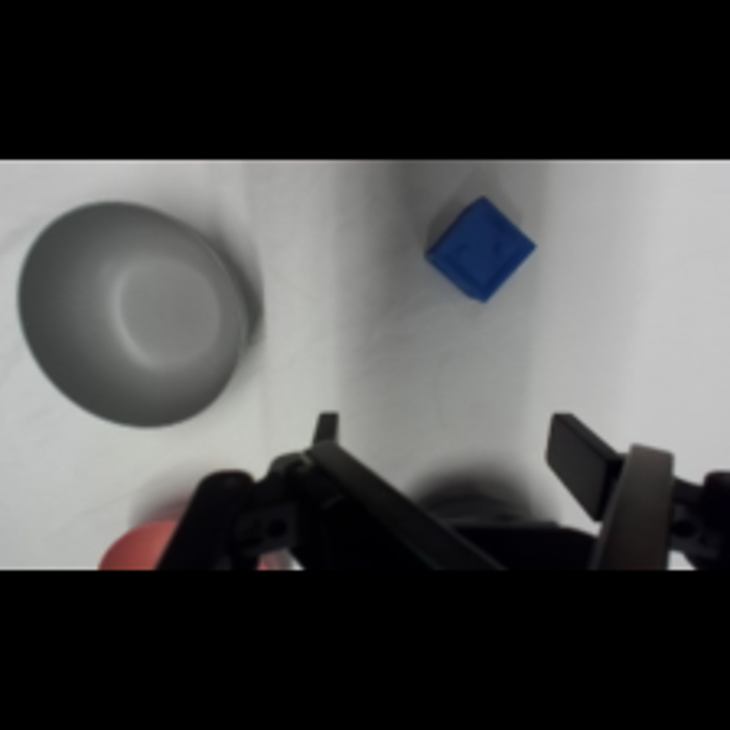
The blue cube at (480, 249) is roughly 5.9 cm across.
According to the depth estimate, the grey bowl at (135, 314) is 35.7 cm from the camera.
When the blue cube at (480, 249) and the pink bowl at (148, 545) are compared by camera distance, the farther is the pink bowl.
